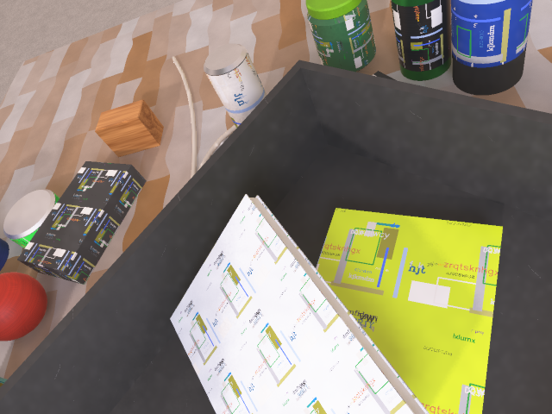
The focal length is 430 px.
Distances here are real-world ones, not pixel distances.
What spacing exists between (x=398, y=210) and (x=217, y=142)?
10.85 inches

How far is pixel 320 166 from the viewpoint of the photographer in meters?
0.52

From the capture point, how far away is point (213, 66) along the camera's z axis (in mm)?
475

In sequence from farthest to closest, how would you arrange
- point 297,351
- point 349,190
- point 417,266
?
point 349,190 → point 417,266 → point 297,351

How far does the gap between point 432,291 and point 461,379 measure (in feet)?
0.23

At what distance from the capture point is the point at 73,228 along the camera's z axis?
0.55 meters

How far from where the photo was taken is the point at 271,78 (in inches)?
25.81

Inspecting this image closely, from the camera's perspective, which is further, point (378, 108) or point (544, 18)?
point (544, 18)

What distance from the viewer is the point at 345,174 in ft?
1.63

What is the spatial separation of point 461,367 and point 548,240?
0.487 feet

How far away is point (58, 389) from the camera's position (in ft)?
1.20

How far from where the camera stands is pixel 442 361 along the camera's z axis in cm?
32.4

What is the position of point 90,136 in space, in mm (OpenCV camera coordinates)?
(-316, -120, 733)

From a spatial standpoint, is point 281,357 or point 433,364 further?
point 433,364

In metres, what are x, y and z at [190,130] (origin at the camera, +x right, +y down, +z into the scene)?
(-0.129, -0.115, 0.649)

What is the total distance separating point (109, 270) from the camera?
370 mm

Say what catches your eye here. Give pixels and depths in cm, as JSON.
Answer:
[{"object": "block", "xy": [129, 128], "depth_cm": 62.3}, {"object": "box", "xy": [84, 221], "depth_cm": 55.0}, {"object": "can", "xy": [28, 216], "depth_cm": 60.1}]

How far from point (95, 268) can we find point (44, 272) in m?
0.08
